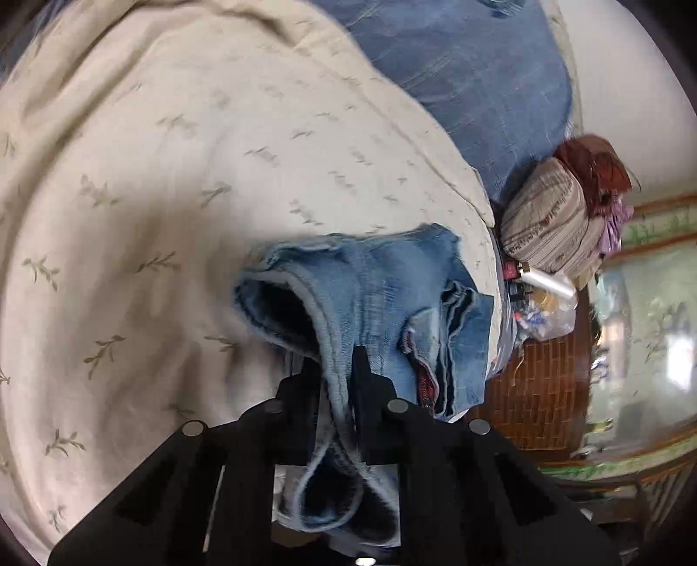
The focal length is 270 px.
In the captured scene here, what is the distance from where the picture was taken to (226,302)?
12.2 centimetres

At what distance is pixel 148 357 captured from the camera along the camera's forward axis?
89mm

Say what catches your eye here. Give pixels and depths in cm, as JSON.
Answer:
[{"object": "bed", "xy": [152, 173], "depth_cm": 10.0}, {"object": "jeans", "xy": [384, 296], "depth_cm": 16.4}]

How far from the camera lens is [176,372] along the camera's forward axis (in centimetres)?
9.7

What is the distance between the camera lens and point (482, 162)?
0.50 meters

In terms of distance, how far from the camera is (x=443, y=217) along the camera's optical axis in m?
0.35

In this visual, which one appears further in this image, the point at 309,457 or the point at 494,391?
the point at 494,391

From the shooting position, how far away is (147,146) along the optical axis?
97mm

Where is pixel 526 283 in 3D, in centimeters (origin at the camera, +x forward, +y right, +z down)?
(68.8, 57.7, -0.9)

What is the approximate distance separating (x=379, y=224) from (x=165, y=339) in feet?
0.61

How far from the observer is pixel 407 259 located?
204 mm

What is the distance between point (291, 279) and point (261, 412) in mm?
52

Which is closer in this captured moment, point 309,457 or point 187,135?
point 309,457

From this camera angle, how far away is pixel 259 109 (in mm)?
154

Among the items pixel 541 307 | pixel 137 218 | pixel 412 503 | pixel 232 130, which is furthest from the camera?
pixel 541 307

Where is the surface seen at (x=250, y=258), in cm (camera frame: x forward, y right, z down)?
(13.5, -4.7, -1.5)

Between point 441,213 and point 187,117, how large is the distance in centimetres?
32.4

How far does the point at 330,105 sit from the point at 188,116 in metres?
0.15
